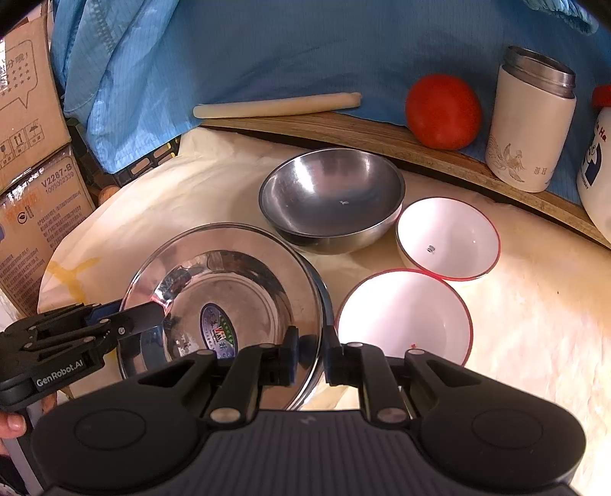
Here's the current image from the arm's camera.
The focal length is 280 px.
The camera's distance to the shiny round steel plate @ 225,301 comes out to 18 centimeters.
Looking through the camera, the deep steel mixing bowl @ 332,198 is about 26 centimeters away.
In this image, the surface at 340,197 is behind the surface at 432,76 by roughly 8 centimeters.
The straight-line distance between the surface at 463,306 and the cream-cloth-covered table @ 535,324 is 9 centimeters.
